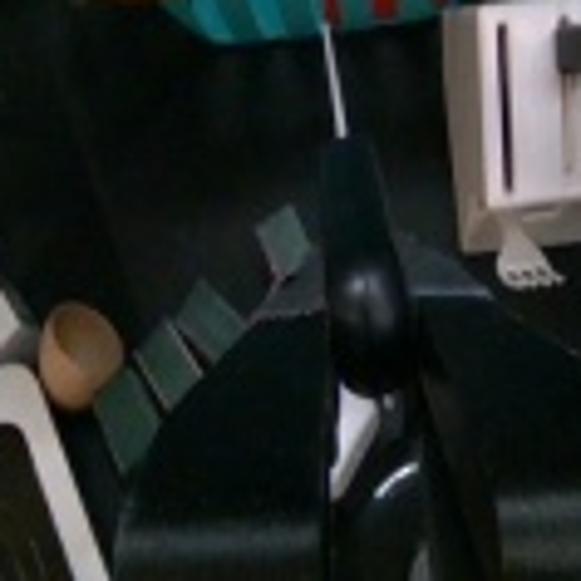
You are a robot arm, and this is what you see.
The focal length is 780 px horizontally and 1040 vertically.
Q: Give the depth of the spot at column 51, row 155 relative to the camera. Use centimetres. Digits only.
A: 48.5
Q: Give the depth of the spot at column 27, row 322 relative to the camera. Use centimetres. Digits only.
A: 43.9
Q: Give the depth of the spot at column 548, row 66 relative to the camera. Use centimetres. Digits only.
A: 32.2
